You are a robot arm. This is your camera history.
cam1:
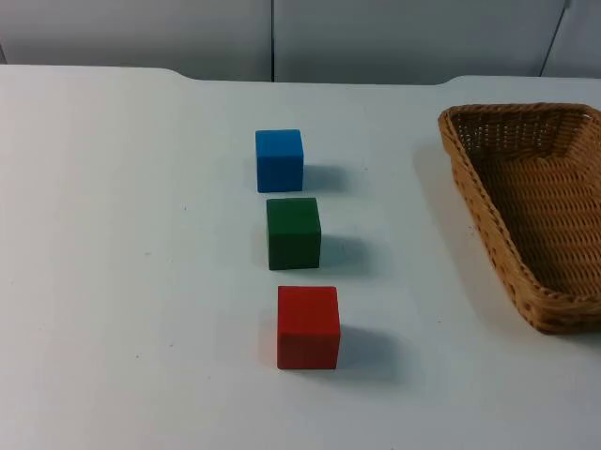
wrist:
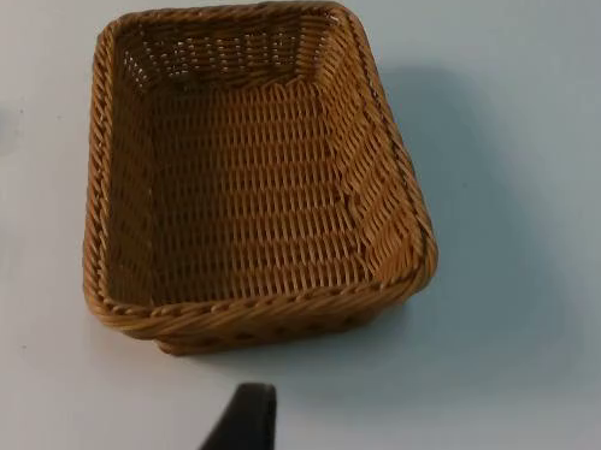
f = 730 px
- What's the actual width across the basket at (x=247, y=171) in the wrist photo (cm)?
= 19.5
